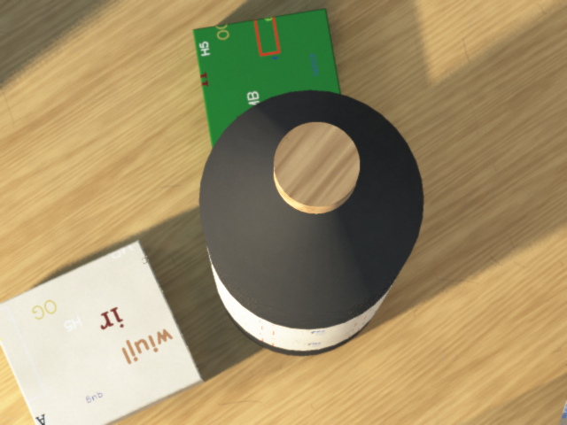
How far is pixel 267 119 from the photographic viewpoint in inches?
27.23

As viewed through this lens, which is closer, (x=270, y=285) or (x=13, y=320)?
(x=270, y=285)

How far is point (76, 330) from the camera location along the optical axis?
0.906m

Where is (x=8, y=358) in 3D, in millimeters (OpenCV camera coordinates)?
(-137, 73, 904)

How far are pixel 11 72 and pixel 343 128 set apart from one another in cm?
32.8

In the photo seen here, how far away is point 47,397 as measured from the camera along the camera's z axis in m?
0.901

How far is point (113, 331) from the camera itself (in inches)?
35.69

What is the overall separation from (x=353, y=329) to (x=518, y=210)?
138mm

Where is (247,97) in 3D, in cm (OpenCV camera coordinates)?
(-1.8, -5.8, 92.4)

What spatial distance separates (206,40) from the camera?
3.047 feet

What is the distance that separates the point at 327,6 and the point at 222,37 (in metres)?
0.066

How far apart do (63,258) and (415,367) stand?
0.623 ft

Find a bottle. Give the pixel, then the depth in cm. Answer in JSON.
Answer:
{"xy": [308, 218], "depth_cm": 65.2}

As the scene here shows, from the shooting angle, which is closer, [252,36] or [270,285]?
[270,285]

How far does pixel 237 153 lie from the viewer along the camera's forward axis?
0.689 m

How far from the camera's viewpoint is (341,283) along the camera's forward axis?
69.0 cm

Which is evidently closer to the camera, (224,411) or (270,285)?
(270,285)

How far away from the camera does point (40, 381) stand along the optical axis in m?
0.902
